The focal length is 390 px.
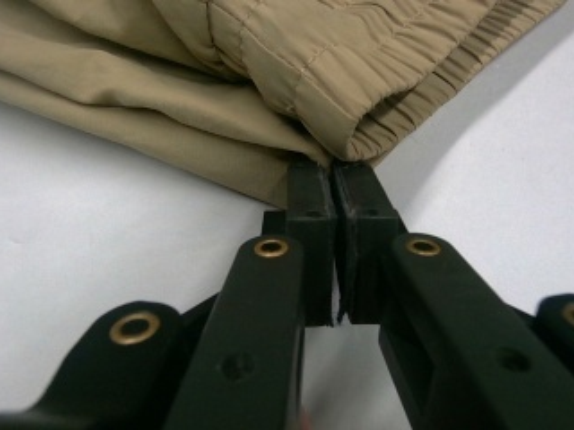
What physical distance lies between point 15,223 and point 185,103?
65mm

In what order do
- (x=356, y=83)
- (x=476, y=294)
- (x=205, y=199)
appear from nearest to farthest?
(x=476, y=294), (x=356, y=83), (x=205, y=199)

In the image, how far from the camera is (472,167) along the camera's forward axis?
0.425ft

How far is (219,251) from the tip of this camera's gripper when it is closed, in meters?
0.034

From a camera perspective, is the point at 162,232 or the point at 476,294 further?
the point at 162,232

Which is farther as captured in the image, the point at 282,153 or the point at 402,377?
the point at 282,153

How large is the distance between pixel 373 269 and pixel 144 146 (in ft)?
0.242

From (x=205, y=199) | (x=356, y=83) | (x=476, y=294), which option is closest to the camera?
(x=476, y=294)

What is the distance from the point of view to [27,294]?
0.364 ft

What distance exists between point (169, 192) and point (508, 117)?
4.84 inches

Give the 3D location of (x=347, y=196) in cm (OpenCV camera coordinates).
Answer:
(1.3, -0.4, 8.2)

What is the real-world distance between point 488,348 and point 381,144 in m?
0.070

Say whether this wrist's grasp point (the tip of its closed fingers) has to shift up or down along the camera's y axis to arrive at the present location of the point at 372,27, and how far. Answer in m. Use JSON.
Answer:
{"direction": "up", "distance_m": 0.046}

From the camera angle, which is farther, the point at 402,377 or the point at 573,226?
the point at 573,226

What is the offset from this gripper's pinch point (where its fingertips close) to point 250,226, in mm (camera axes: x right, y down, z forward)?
(-20, 8, 5)

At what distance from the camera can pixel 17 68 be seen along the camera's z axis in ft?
0.374

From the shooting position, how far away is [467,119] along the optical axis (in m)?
0.138

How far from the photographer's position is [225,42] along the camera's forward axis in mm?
102

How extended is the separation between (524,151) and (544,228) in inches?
1.17

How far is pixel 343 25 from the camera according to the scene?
0.099 metres

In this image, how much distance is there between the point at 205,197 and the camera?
0.119 meters

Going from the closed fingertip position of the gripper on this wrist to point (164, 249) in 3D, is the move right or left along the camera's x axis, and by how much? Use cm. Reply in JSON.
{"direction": "left", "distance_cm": 4.6}

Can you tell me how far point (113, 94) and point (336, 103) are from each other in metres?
0.063

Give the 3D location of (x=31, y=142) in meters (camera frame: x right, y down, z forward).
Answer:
(-0.085, -0.024, 0.132)

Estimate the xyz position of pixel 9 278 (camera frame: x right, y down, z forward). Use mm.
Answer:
(-78, 18, 113)

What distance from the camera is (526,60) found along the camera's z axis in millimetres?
151

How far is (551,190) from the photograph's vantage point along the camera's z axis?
12.6 centimetres
